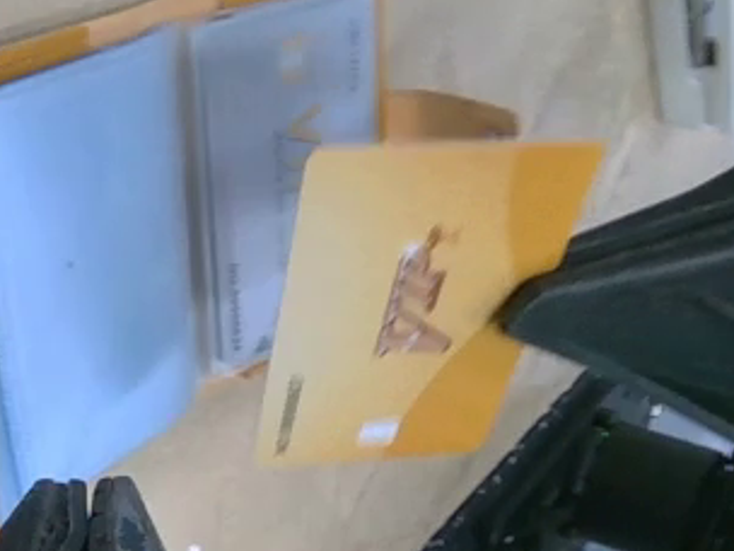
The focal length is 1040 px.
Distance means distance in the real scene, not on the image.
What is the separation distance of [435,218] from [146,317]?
0.251 feet

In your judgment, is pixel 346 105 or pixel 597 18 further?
pixel 597 18

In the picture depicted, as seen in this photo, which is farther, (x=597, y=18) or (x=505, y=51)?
(x=597, y=18)

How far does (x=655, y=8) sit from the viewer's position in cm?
49.9

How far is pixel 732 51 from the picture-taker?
0.506 m

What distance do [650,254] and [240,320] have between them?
10.3 cm

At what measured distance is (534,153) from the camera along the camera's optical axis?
19.0cm

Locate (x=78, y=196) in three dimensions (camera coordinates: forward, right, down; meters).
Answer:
(0.205, -0.058, -0.016)

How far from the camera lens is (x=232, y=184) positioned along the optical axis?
0.828ft

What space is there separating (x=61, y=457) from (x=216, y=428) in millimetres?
74

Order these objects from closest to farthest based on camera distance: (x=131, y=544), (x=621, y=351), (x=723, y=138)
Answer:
(x=131, y=544)
(x=621, y=351)
(x=723, y=138)

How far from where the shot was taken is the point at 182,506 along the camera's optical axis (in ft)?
0.924

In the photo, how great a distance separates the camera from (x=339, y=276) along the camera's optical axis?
0.191 meters

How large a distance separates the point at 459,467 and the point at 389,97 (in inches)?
7.71

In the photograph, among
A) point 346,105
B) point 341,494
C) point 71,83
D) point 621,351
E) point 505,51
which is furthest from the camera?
point 505,51

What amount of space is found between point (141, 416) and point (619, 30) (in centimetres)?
31.8

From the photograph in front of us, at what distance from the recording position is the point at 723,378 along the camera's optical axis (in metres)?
0.230

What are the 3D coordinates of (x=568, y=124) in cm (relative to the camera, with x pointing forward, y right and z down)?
(45.5, 7.9, -6.1)

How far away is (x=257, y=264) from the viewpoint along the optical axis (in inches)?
10.50

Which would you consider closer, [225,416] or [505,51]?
[225,416]

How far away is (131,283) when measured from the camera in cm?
22.5

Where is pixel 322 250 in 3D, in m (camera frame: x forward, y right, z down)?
(0.186, -0.009, -0.004)
